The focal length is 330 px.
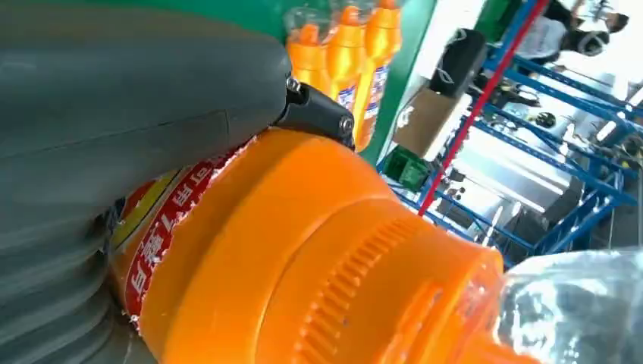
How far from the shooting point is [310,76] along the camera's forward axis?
41.1 cm

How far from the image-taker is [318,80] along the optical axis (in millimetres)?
423
